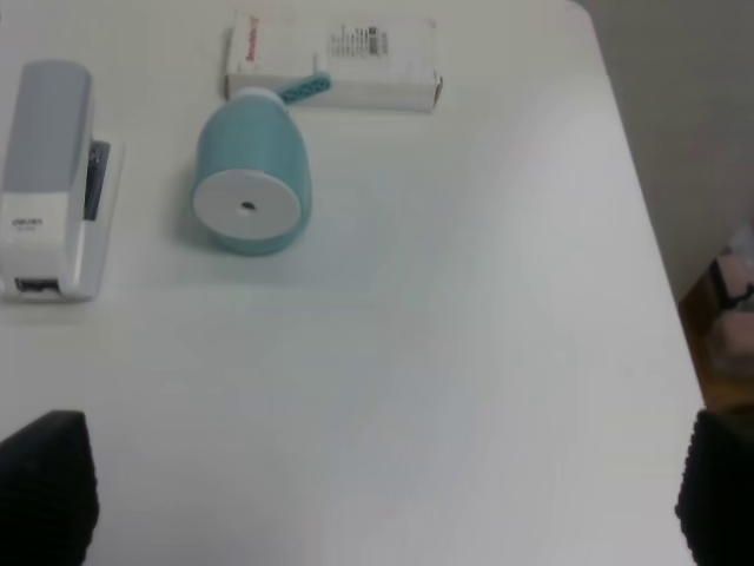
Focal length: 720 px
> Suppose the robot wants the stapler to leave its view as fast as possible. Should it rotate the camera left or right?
right
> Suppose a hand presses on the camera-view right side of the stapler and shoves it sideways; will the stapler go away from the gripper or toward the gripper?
away from the gripper
